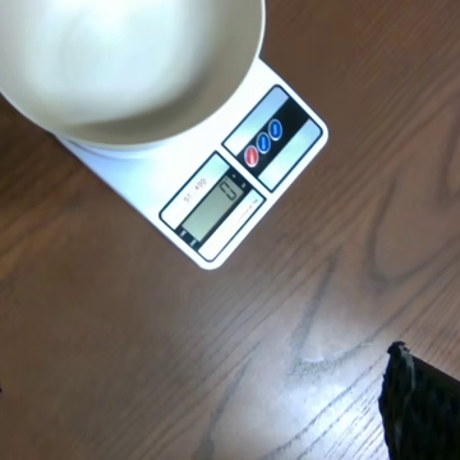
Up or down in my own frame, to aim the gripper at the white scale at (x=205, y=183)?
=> down
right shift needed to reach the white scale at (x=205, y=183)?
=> yes
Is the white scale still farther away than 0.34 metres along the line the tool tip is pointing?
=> no
